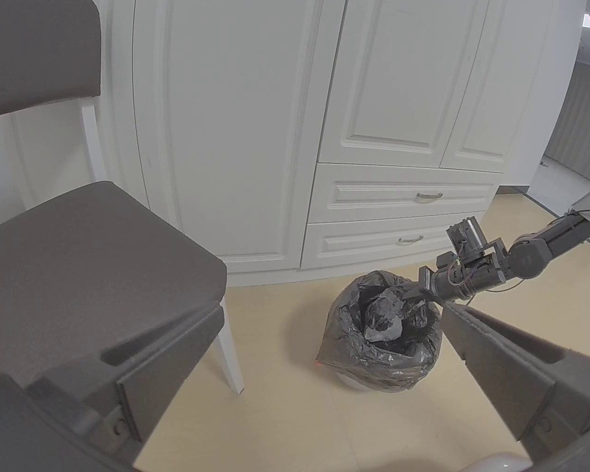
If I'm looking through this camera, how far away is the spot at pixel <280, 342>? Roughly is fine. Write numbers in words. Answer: sixty-seven centimetres
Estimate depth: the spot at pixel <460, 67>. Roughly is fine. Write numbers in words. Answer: forty-three centimetres
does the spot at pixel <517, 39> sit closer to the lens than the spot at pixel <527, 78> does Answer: yes
